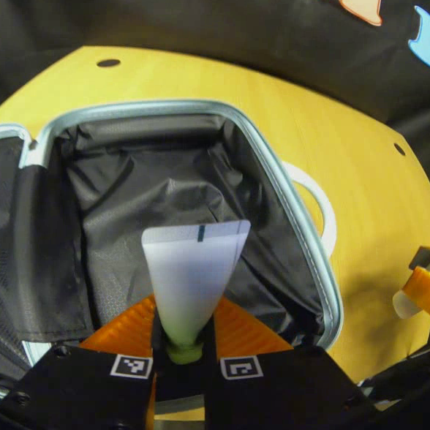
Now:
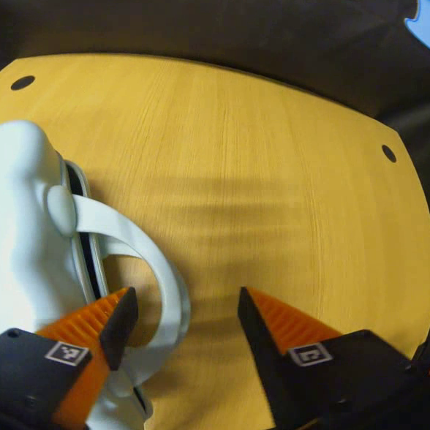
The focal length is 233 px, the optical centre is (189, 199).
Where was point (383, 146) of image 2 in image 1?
[395, 144]
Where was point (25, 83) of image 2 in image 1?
[111, 64]
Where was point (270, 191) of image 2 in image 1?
[332, 164]
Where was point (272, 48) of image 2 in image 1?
[314, 65]
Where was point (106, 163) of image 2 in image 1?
hidden
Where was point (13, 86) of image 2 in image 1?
[98, 65]
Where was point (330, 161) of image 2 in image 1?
[362, 150]
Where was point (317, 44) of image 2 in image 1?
[346, 63]
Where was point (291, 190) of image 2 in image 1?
[344, 165]
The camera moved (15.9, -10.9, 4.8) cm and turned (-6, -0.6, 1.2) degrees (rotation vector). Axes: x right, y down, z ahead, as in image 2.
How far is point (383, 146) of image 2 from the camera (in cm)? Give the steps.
In image 1: (395, 144)
Lens distortion: too large to triangulate
Depth by eye ≈ 45.5 cm
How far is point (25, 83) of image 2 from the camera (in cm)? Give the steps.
In image 1: (111, 64)
Lens distortion: too large to triangulate
Depth by eye ≈ 35.1 cm
